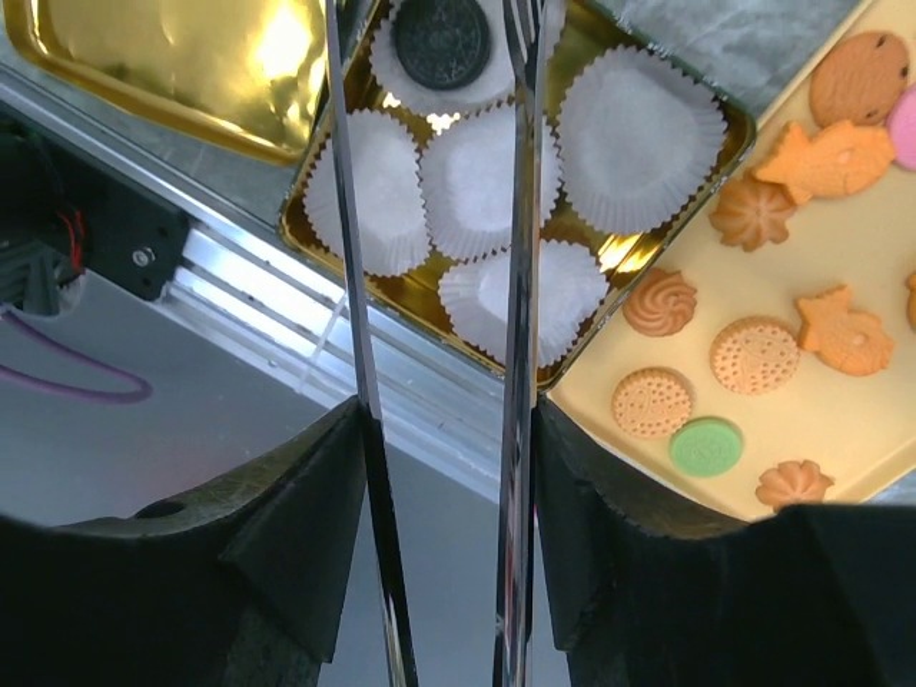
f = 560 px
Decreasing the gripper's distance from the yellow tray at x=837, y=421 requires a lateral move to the right.
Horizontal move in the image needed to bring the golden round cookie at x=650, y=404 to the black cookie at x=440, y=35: left.
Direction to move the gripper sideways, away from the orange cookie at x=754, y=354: left.
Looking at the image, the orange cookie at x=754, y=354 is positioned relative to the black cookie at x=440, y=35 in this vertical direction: down.
